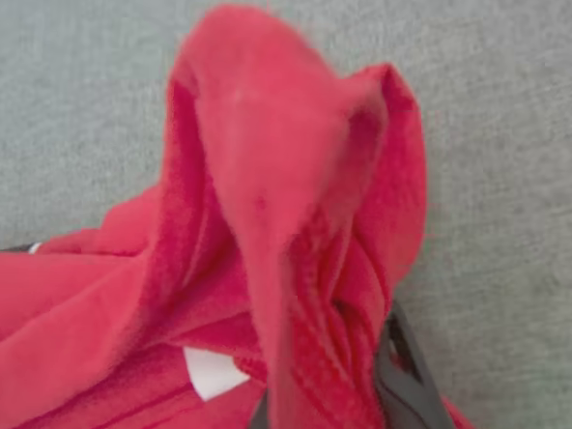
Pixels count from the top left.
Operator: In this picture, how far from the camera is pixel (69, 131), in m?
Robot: Approximately 0.182 m.
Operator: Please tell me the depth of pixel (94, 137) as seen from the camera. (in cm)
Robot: It's roughly 17.6 cm from the lens.
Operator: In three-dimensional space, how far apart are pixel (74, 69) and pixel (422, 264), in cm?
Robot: Best guess: 15.0 cm.
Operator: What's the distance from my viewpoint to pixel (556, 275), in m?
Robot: 0.105 m, roughly.
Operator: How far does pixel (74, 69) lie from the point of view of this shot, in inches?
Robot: 7.6 in from the camera.
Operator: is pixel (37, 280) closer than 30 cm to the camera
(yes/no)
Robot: Yes.
